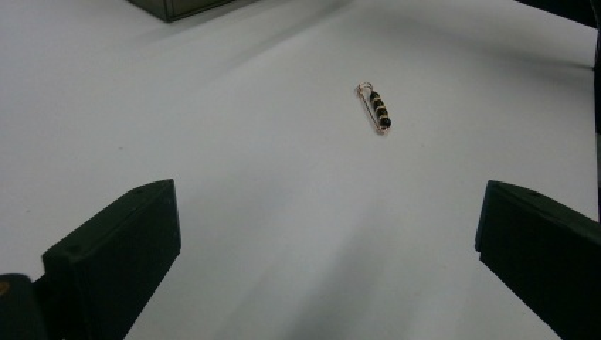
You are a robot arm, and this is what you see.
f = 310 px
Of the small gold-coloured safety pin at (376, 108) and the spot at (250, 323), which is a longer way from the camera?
The small gold-coloured safety pin at (376, 108) is deeper.
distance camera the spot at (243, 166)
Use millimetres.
182 millimetres.
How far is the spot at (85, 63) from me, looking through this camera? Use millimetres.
The spot at (85, 63) sits about 220 millimetres away.
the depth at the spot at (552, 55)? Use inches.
The camera is 14.0 inches from the spot at (552, 55).
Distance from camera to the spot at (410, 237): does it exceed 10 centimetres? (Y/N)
Y
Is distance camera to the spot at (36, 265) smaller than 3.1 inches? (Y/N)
N
